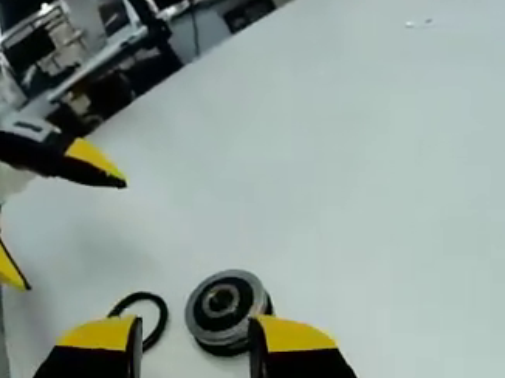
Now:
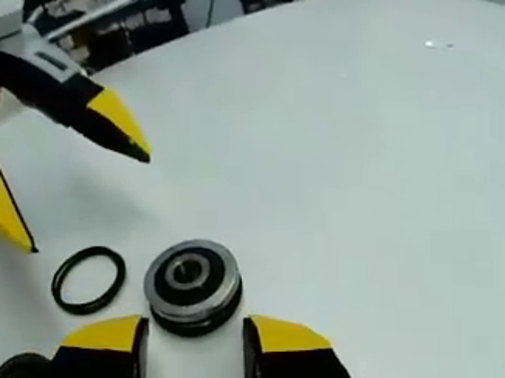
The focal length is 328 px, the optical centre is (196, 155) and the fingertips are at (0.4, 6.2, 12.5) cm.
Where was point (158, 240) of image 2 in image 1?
[191, 277]
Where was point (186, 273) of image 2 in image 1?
[219, 302]
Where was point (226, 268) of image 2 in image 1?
[254, 291]
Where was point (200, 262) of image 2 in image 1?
[230, 290]
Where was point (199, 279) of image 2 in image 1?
[231, 305]
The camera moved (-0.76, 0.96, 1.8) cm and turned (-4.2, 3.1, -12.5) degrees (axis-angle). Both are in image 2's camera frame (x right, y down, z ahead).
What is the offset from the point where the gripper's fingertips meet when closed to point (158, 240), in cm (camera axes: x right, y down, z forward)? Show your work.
In image 1: (191, 277)
Lens distortion: small
With the camera's turn undone = (191, 277) rotated by (4.2, -3.1, 12.5) degrees = (150, 245)
Disparity in x = 150 - 158 = -8 px, too small to triangulate
Estimated depth ≈ 18.3 cm
Right of the camera ≈ -2.2 cm
Down from the camera ≈ 4.9 cm
From the fingertips = (right, down, depth) - fingertips = (-2.2, 4.9, 18.3) - (0.4, 6.2, 12.5) = (-2.6, -1.3, 5.8) cm
Would closing now pinch that exact spot? no
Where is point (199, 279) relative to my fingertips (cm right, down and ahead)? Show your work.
In image 1: (231, 305)
Lens distortion: large, but it mostly cancels out here
With the camera's turn undone = (231, 305) rotated by (4.2, -3.1, 12.5) degrees = (183, 279)
Disparity in x = 183 - 199 = -16 px
Pixels from centre = 183 - 196 = -13 px
Depth = (focal length * move right - pixels from centre * move ahead) / disparity = (328 * (-0.76) - (-13) * 1.8) / (-16) = (-249.28 - (-23.4)) / (-16) = -225.88 / (-16) = 14.1 cm
Right of the camera ≈ 0.1 cm
Down from the camera ≈ 5.6 cm
From the fingertips = (right, down, depth) - fingertips = (0.1, 5.6, 14.1) - (0.4, 6.2, 12.5) = (-0.3, -0.6, 1.6) cm
Would closing now pinch that exact spot? no
